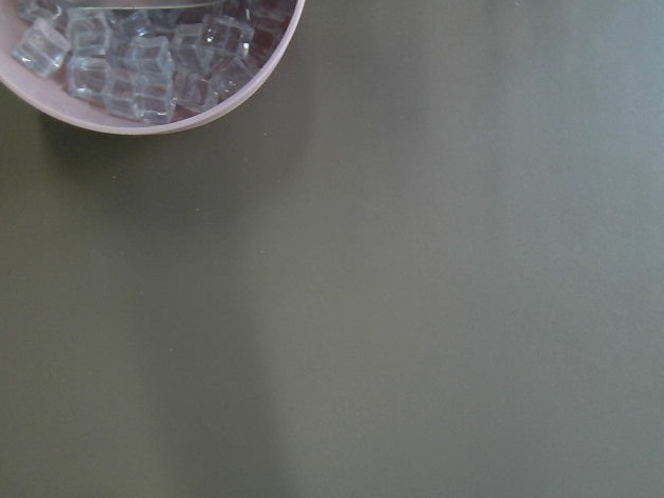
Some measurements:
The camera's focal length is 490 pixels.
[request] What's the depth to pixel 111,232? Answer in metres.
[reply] Approximately 0.365 metres.
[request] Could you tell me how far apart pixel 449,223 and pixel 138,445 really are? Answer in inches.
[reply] I'd say 11.5 inches.
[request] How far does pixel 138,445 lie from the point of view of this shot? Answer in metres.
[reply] That's 0.374 metres.
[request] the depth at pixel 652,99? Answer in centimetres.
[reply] 37.3 centimetres from the camera.
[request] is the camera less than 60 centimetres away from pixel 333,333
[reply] yes
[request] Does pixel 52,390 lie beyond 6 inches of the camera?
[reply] yes
